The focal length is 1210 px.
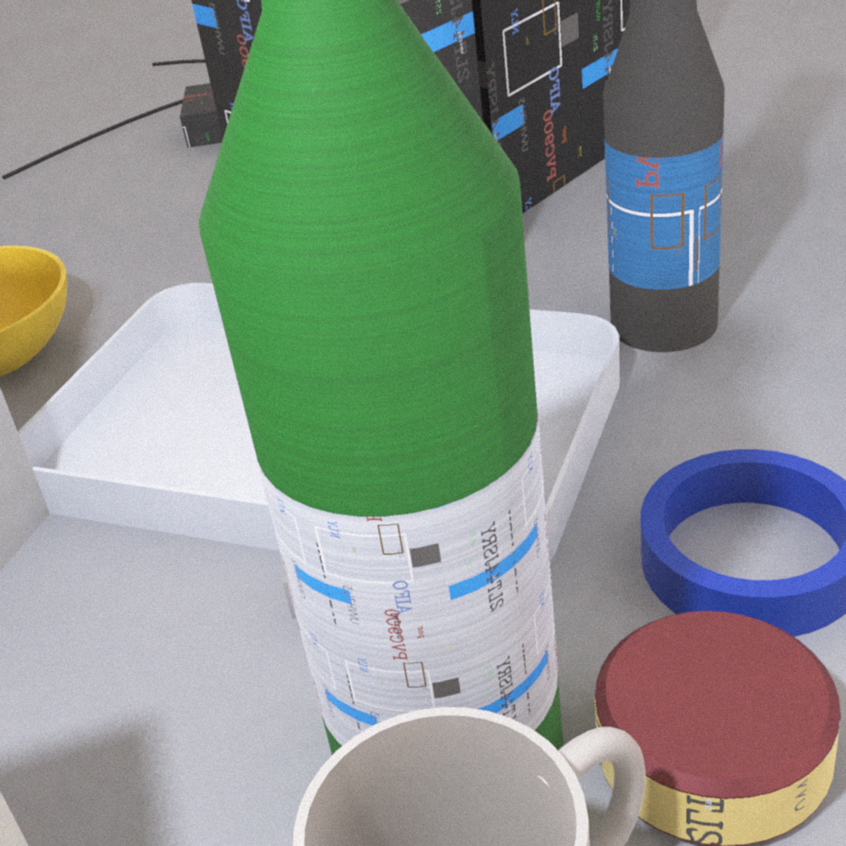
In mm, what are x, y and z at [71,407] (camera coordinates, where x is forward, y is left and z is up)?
(662, 193, 9)

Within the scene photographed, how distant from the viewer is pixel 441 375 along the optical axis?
31.6cm

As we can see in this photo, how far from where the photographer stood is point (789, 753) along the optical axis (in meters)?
0.403

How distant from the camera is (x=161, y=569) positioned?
22.38 inches

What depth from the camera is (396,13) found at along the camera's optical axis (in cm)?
29.5

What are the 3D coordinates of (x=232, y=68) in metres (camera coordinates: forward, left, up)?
(0.712, 0.112, 0.209)

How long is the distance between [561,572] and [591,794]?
0.386ft

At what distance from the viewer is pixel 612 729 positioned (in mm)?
365

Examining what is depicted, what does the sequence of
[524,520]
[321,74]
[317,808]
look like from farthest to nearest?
1. [524,520]
2. [317,808]
3. [321,74]

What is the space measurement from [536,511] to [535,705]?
0.257 feet

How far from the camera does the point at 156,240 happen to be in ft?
2.798

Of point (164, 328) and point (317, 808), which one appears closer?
point (317, 808)

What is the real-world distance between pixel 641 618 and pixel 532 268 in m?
0.308

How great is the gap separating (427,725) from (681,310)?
35.5cm

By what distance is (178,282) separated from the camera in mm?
799

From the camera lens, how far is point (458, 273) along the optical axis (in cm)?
30.3

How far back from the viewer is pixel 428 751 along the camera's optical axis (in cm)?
36.5

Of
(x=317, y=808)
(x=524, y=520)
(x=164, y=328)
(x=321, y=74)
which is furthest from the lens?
(x=164, y=328)

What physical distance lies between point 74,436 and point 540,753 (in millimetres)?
398

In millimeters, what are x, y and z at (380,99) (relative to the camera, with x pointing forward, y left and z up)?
(290, 10, 78)

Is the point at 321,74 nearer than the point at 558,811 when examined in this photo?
Yes

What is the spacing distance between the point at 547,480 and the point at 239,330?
28.8 centimetres
